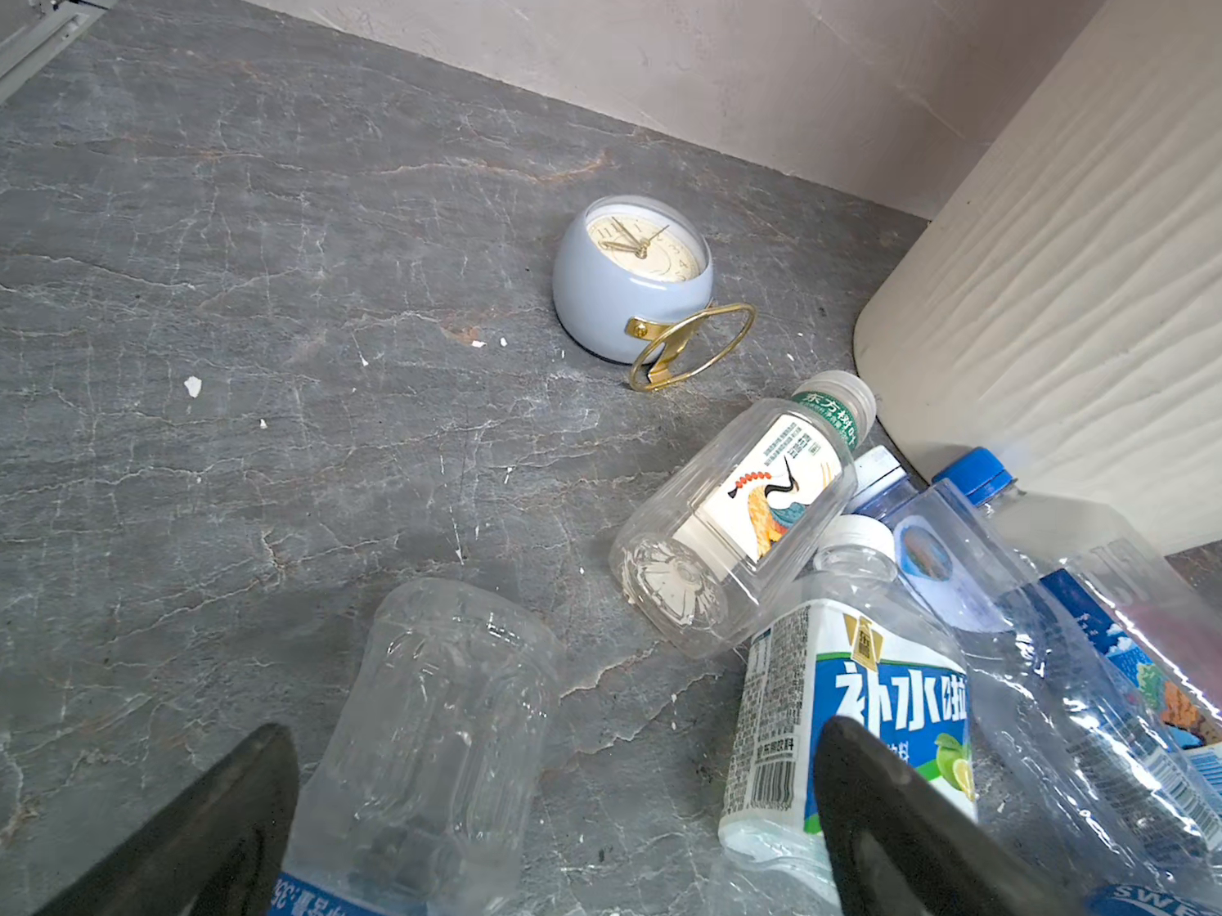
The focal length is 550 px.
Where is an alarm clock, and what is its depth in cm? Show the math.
Pixel: (633, 265)
Edge pixels: (576, 340), (707, 244)
Span in pixels = √((707 - 576)² + (340 - 244)²) = 162 px
True span ≈ 8.4 cm
Distance = focal length · true span / span in pixels = 550 · 8.4 / 162 = 28.5 cm
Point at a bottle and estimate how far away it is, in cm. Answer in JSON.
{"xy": [715, 541], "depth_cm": 19.4}
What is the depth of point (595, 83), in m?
0.468
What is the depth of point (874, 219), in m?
0.494
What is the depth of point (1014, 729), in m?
0.225
